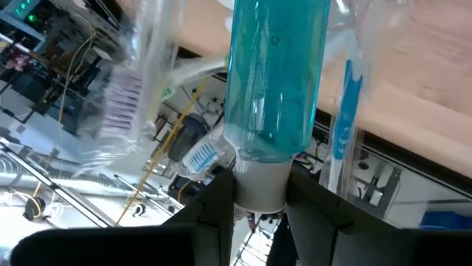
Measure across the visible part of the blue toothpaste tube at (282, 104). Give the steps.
True size ≈ 3.3 cm
Opposite edges: (226, 98), (315, 108)
Size in the image = √((315 - 226)² + (108 - 98)²) = 90 px
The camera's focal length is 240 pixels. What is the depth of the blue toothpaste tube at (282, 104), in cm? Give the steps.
Depth = focal length · true size / size in the image = 240 · 3.3 / 90 = 8.8 cm
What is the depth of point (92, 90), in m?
3.858
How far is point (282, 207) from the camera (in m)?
0.094
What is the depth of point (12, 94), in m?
3.681
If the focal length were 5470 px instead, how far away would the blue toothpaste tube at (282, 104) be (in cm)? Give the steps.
Depth = focal length · true size / size in the image = 5470 · 3.3 / 90 = 200.6 cm
